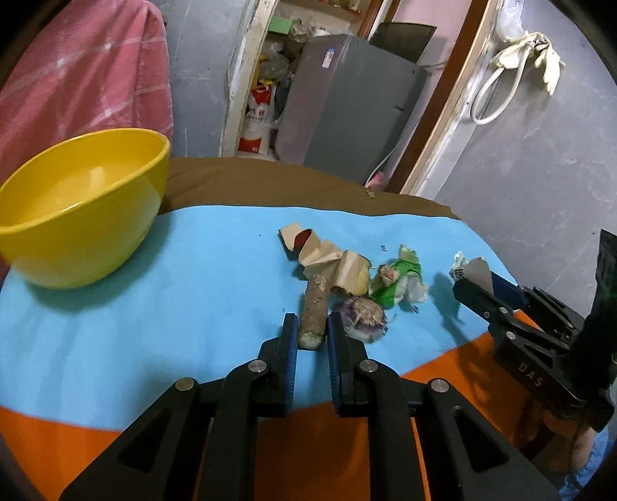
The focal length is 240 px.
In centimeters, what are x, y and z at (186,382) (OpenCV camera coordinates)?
(-4.2, 4.2, 6.5)

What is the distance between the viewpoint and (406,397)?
0.213ft

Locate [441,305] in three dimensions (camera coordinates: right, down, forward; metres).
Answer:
(0.112, 0.039, 0.175)

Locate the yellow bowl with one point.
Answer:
[77, 208]

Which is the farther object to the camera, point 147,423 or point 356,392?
point 356,392

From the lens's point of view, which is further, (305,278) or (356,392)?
(305,278)

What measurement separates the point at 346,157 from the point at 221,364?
3.786 feet

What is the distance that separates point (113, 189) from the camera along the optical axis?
6.9 cm

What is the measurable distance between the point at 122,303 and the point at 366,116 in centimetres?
114.4

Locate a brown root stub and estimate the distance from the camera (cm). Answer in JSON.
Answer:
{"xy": [314, 312], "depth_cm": 11.9}

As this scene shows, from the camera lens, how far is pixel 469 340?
0.151 meters

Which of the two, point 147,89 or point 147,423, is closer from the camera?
point 147,423

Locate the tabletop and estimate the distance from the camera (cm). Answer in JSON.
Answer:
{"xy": [174, 289], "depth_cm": 11.6}

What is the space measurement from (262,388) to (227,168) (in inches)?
7.83

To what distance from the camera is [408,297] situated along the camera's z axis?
159mm

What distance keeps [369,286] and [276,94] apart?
1.552 m

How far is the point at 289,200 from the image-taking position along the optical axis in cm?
19.8

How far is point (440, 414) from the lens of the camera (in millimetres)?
51

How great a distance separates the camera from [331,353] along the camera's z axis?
92 millimetres

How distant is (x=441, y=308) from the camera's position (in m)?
0.173
